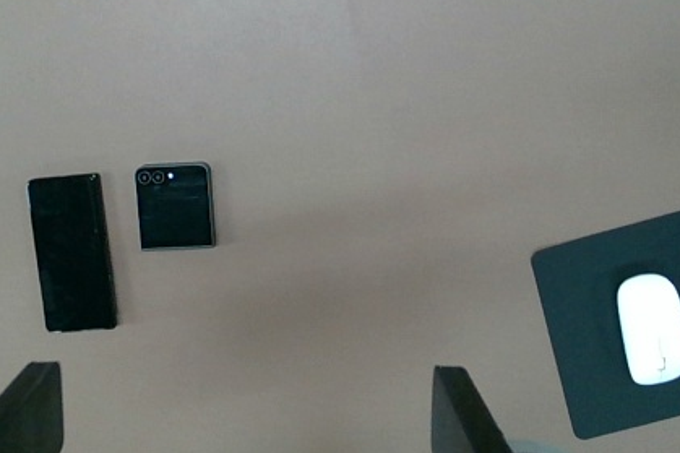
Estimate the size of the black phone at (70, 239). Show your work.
Actual size ≈ 15.5 cm
Edge pixels: (62, 177), (82, 328)
Size in the image = √((82 − 62)² + (328 − 177)²) = 152 px
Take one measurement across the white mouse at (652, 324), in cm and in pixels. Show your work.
Actual size ≈ 11.0 cm
Edge pixels: (643, 275), (664, 382)
Size in the image = √((664 − 643)² + (382 − 275)²) = 109 px
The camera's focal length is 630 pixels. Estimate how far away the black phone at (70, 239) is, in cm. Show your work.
Distance = focal length × actual size ÷ size in the image = 630 × 15.5 ÷ 152 = 64.2 cm
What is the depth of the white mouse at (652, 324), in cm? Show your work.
Distance = focal length × actual size ÷ size in the image = 630 × 11.0 ÷ 109 = 63.6 cm
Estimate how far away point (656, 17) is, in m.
0.582
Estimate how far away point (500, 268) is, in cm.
61.8
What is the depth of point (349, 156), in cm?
60.9
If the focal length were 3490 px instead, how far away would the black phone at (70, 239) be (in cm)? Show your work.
Distance = focal length × actual size ÷ size in the image = 3490 × 15.5 ÷ 152 = 355.9 cm
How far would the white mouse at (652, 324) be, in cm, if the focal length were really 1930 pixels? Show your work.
Distance = focal length × actual size ÷ size in the image = 1930 × 11.0 ÷ 109 = 194.8 cm
